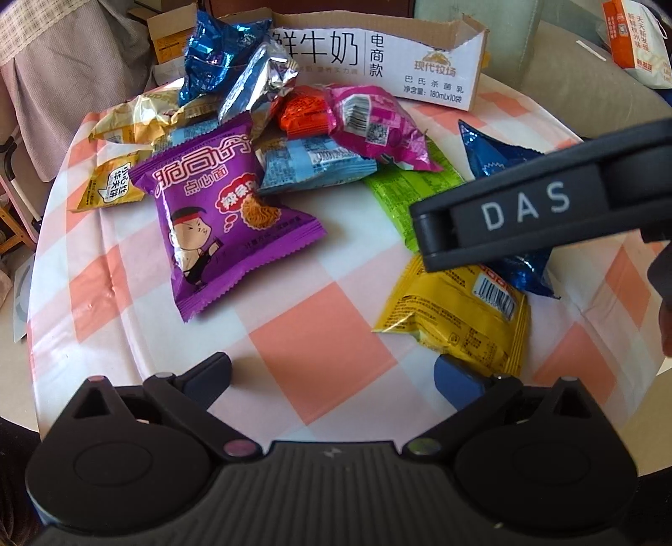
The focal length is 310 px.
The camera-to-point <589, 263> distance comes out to 17.2 centimetres.
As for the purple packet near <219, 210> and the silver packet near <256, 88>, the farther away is the silver packet.
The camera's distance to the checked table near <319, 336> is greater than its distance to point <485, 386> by 6.3 centimetres.
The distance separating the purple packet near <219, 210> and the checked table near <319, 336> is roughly 8.5 centimetres.
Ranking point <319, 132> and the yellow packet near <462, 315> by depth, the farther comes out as point <319, 132>.
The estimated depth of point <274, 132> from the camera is 21.4 centimetres.
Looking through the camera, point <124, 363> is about 14.6 centimetres away.
